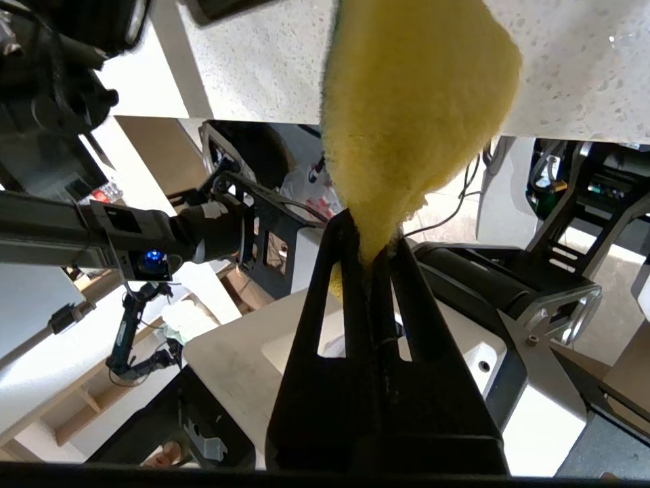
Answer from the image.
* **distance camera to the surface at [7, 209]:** 423 mm
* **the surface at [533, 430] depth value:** 390 mm
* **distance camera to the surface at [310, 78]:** 327 mm
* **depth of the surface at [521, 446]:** 407 mm
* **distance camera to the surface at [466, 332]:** 415 mm
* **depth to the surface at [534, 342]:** 413 mm
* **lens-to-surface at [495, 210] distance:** 1072 mm
